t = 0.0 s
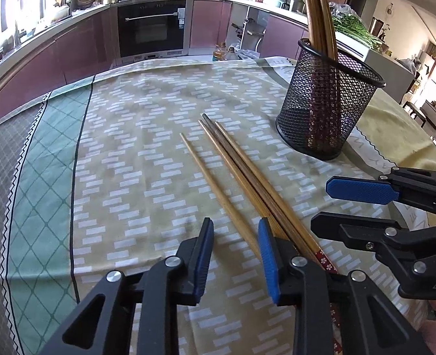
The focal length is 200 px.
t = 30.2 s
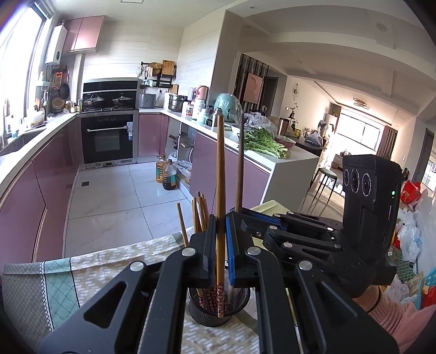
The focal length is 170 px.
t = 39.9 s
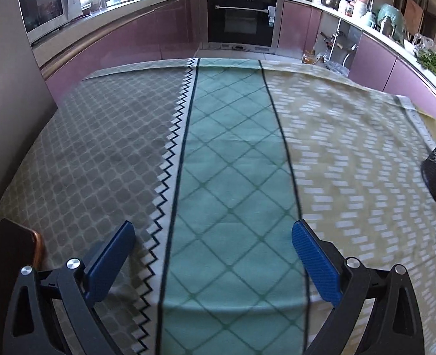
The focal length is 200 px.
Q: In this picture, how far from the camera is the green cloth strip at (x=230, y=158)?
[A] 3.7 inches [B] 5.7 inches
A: [B] 5.7 inches
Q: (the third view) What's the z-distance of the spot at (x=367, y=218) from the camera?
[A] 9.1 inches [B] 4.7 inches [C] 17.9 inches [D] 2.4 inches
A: [B] 4.7 inches
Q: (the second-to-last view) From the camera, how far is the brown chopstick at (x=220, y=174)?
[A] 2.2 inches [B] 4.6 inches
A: [B] 4.6 inches
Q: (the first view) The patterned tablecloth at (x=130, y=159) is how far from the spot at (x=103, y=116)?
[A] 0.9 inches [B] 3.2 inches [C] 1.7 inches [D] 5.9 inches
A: [B] 3.2 inches
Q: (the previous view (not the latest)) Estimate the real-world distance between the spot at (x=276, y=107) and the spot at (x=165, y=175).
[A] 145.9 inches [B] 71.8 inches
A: [A] 145.9 inches
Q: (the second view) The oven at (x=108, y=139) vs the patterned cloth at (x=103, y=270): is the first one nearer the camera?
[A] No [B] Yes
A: [A] No
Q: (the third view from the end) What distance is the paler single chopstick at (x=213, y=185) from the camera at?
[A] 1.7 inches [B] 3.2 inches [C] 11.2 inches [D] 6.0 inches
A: [D] 6.0 inches
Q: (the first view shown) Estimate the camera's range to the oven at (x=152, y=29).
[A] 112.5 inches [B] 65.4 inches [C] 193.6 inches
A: [B] 65.4 inches
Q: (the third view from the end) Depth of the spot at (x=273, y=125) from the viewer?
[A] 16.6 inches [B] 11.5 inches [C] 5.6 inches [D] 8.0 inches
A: [D] 8.0 inches
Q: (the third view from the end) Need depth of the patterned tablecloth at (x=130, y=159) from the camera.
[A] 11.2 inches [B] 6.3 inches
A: [B] 6.3 inches
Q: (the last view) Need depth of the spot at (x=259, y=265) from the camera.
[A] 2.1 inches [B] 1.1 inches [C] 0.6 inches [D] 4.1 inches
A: [D] 4.1 inches
